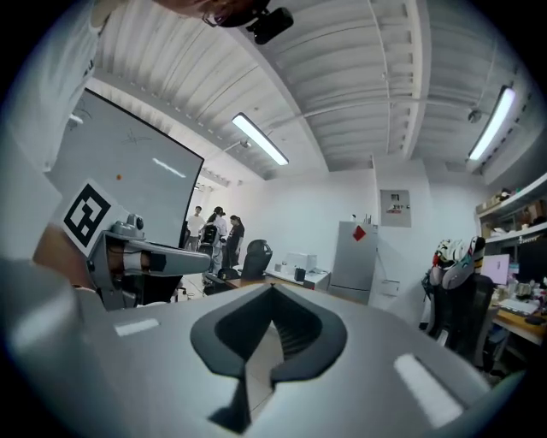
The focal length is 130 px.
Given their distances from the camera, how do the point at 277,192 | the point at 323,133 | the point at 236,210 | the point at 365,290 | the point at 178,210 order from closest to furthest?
the point at 178,210
the point at 365,290
the point at 323,133
the point at 277,192
the point at 236,210

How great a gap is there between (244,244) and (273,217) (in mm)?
1032

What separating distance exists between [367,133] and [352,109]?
540 mm

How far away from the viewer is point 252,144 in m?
2.357

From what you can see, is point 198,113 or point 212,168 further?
point 212,168

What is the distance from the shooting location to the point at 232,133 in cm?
216.0

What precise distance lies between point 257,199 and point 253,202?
15.2 centimetres

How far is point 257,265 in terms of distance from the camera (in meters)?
1.277

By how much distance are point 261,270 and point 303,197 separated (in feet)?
6.027

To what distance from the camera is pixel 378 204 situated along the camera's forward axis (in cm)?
175.4

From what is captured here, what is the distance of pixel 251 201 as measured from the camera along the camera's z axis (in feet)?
11.433

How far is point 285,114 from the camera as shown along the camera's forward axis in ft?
5.294

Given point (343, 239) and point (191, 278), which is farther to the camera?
point (191, 278)

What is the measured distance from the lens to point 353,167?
234.2 centimetres

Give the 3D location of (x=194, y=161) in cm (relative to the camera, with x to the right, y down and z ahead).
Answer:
(-67.3, -48.0, 91.4)

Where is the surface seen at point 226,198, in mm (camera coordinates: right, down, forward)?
(-1644, -712, 4163)

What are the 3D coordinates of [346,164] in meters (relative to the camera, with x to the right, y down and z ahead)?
(1.506, -1.159, 2.428)

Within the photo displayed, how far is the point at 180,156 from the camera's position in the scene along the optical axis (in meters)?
0.815

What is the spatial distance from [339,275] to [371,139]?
88.14 inches

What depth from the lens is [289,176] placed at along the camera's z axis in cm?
304.9

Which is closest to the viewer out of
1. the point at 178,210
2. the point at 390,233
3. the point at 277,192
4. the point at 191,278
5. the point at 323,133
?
the point at 178,210

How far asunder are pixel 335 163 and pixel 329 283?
2.390 m
